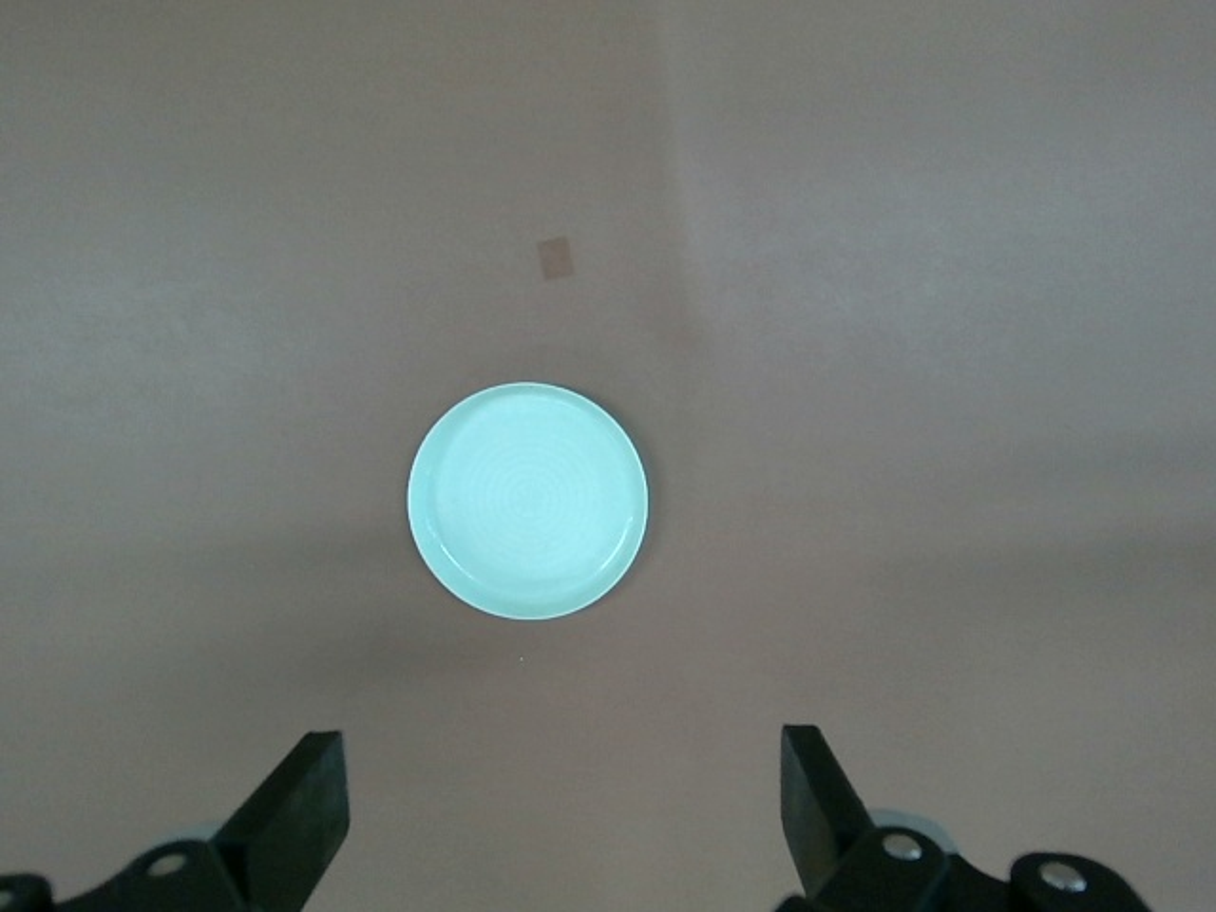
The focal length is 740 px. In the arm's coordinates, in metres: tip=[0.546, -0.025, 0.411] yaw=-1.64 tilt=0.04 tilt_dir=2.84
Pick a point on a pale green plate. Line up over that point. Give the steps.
Pale green plate: pixel (531, 502)
Where the gripper would land: (605, 477)
Gap right in the image ≈ -0.059 m
Gap up in the image ≈ -0.019 m
Image right, in the arm's axes = (cos(yaw), sin(yaw)) = (cos(-1.64), sin(-1.64)) = (-0.069, -0.998)
Image up, in the arm's axes = (-sin(yaw), cos(yaw)) = (0.998, -0.069)
Move = gap right × image right + gap up × image up = -0.059 × (-0.069, -0.998) + (-0.019) × (0.998, -0.069) = (-0.015, 0.060) m
Goal = tip + move = (0.546, -0.025) + (-0.015, 0.060) = (0.531, 0.035) m
Distance to move = √((-0.015)² + 0.060²) = 0.062 m
Lined up already (within 0.02 m)? 0.062 ≥ 0.02, so no
